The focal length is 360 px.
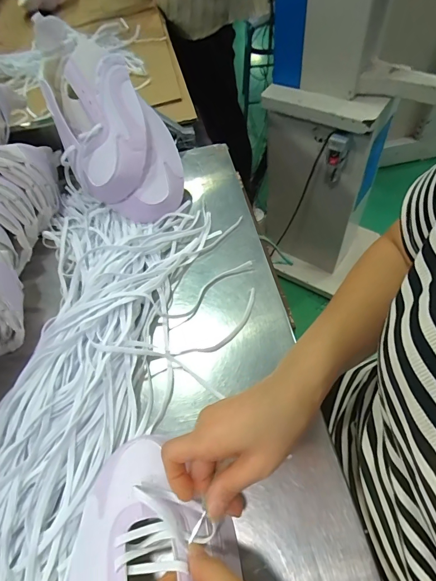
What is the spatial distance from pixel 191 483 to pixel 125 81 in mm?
502

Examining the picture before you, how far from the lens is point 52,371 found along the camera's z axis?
15.03 inches

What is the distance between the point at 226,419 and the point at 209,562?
95 mm

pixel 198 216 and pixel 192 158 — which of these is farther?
pixel 192 158

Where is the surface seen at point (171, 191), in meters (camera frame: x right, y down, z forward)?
(-0.068, -0.145, 0.519)

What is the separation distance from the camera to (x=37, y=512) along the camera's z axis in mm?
326

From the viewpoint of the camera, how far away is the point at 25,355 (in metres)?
0.455

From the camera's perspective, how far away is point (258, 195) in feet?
3.945

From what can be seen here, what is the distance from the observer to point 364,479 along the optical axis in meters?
0.308

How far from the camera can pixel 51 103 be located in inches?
18.91

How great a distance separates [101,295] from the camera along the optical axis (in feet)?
1.344

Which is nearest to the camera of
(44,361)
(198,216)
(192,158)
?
(44,361)

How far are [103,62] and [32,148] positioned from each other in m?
0.162

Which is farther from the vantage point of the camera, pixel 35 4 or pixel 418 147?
pixel 418 147

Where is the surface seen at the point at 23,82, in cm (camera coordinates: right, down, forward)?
(-41.3, -44.0, 75.3)

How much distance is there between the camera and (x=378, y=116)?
799mm

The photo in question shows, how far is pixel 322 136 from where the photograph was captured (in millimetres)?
895

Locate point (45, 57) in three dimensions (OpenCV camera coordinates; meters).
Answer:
(-0.251, -0.339, 0.518)

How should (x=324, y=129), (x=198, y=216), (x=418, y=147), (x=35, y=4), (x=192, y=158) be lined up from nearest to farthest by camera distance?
1. (x=198, y=216)
2. (x=192, y=158)
3. (x=324, y=129)
4. (x=35, y=4)
5. (x=418, y=147)

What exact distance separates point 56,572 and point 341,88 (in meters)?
0.974

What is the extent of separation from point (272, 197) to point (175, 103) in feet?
2.087

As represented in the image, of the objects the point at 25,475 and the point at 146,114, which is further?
the point at 146,114

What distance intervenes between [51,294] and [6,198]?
14.6 centimetres
